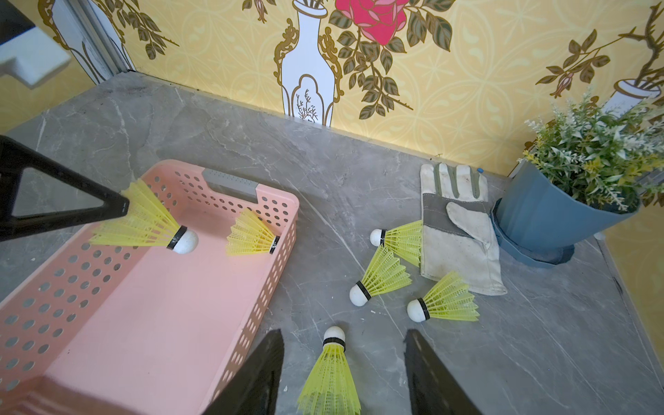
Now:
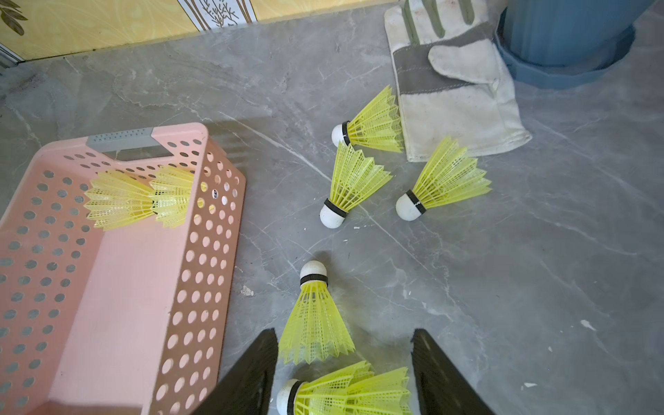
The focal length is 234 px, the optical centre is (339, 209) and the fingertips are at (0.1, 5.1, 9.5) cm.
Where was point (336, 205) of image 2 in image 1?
[366, 288]
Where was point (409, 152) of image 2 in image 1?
[423, 269]
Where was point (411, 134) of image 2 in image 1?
[427, 256]
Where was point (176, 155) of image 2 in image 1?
[260, 205]
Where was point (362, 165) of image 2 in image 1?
[396, 268]
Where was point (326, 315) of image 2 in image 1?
[342, 379]
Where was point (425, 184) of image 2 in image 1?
[434, 299]
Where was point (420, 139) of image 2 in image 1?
[432, 262]
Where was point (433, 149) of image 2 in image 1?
[443, 274]
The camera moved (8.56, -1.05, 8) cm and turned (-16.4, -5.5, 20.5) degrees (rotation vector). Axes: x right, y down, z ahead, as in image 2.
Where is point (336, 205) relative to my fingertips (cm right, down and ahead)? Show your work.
In image 1: (366, 288)
Lens distortion: small
Without the rotation = (366, 288) rotated by (16.4, 5.5, -20.5) degrees = (401, 203)
Disparity in x = 401 - 336 = 65 px
Pixels from centre = 401 - 339 = 62 px
Depth = (focal length * move right - pixels from centre * move ahead) / disparity = (234 * 8.56 - 62 * 8) / 65 = (2003.04 - 496) / 65 = 1507.04 / 65 = 23.2 cm
Right of the camera = (x - centre x) * depth / focal length = (336 - 339) * 23.2 / 234 = -0.3 cm
Down from the camera = (y - centre y) * depth / focal length = (205 - 209) * 23.2 / 234 = -0.4 cm
From the fingertips = (right, down, depth) - fingertips = (-0.3, -0.4, 23.2) - (0.1, 5.1, 9.5) = (-0.4, -5.5, 13.7) cm
Between the fingers? no
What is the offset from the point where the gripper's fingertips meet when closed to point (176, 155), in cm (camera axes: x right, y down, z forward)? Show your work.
In image 1: (260, 205)
Lens distortion: small
Without the rotation = (260, 205) rotated by (16.4, 5.5, -20.5) degrees = (274, 163)
Disparity in x = 274 - 176 = 98 px
Pixels from centre = 274 - 339 = -65 px
Depth = (focal length * move right - pixels from centre * move ahead) / disparity = (234 * 8.56 - (-65) * 8) / 98 = (2003.04 - (-520)) / 98 = 2523.04 / 98 = 25.7 cm
Right of the camera: about -18.0 cm
Down from the camera: about -5.6 cm
From the fingertips = (right, down, depth) - fingertips = (-18.0, -5.6, 25.7) - (0.1, 5.1, 9.5) = (-18.1, -10.7, 16.2) cm
Between the fingers? no
